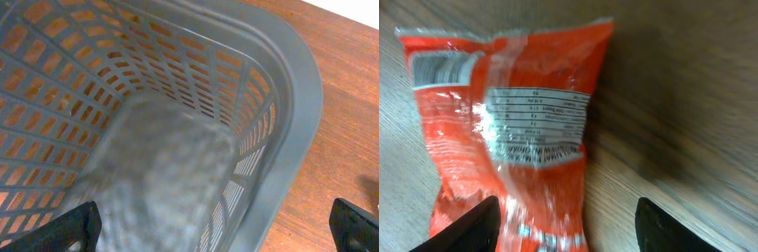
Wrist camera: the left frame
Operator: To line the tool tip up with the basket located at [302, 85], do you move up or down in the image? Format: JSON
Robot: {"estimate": "up"}
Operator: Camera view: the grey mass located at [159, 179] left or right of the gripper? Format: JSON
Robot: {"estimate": "left"}
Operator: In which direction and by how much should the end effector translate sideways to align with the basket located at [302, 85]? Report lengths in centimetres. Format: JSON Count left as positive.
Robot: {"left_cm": -5.4}
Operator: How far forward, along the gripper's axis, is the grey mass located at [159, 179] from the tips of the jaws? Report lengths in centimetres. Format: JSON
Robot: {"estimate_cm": 24.4}
